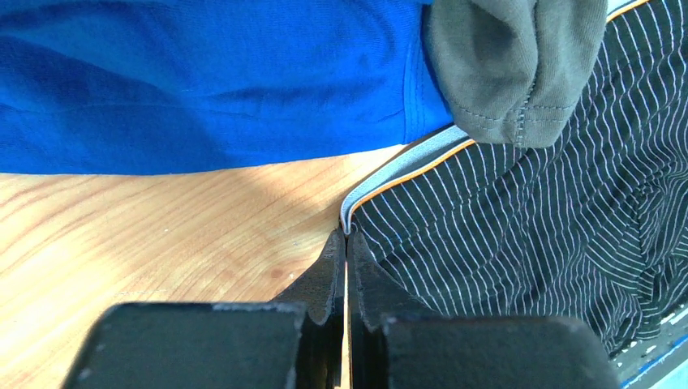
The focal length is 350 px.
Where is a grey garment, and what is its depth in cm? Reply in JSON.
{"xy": [512, 49], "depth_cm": 9.4}
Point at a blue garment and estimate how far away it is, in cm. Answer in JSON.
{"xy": [156, 87], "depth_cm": 10.0}
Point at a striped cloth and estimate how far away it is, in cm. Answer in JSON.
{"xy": [540, 231], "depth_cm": 20.5}
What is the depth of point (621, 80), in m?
0.18
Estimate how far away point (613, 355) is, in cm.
33.0
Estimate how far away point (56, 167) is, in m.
0.11
